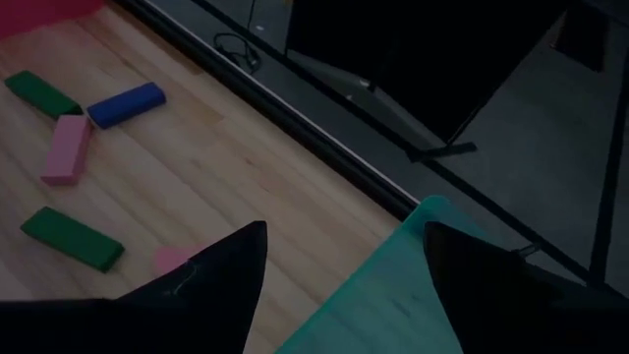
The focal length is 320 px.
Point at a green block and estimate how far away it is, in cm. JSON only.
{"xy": [51, 227], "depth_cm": 25.7}
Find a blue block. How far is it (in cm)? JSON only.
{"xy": [130, 103], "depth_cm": 34.2}
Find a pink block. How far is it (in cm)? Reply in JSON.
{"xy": [73, 129], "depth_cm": 31.0}
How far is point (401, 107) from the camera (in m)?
1.765
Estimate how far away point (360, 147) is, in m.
1.590
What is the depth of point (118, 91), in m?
0.365
